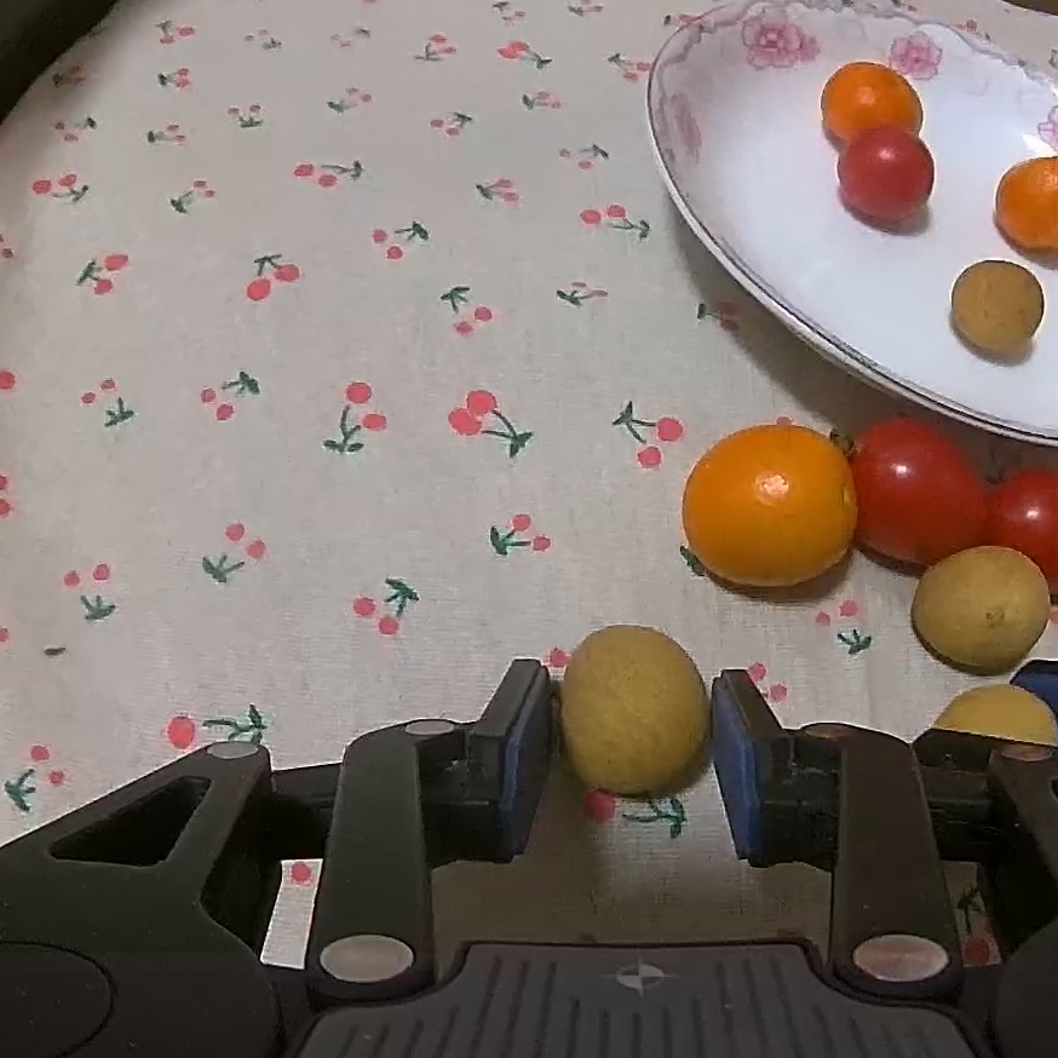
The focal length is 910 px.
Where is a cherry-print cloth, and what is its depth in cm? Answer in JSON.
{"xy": [219, 344], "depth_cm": 19.7}
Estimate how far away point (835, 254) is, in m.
0.243
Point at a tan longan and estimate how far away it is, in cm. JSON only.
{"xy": [633, 725], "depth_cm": 14.9}
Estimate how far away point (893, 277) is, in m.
0.244
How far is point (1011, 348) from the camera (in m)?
0.228
